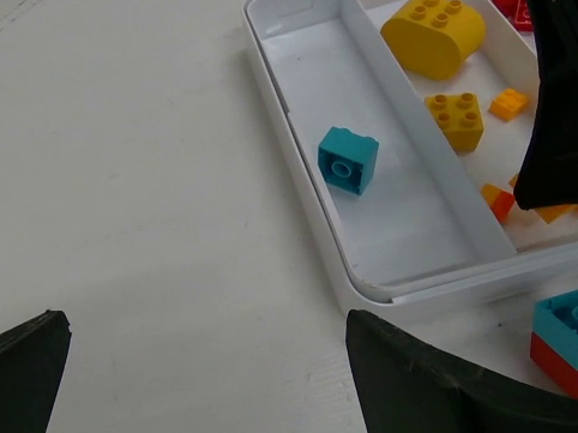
**If a grasp were aimed at the exact centre of this view, on which side of the gripper would the orange brick at [510, 103] be, right or left?**
Right.

**If the arm reached for the image centre instead of the orange brick at [510, 103], which way would it need to shift to reach the orange brick at [510, 103], right or left?**
Right.

**If you had to point to where the large rounded yellow brick at [432, 34] isn't, would you point right or left of centre?**
Left.

**In photo terms, if a rope tied to the large rounded yellow brick at [432, 34] is pulled leftwards, does the large rounded yellow brick at [432, 34] move away from the centre or toward the centre?**
Toward the centre.

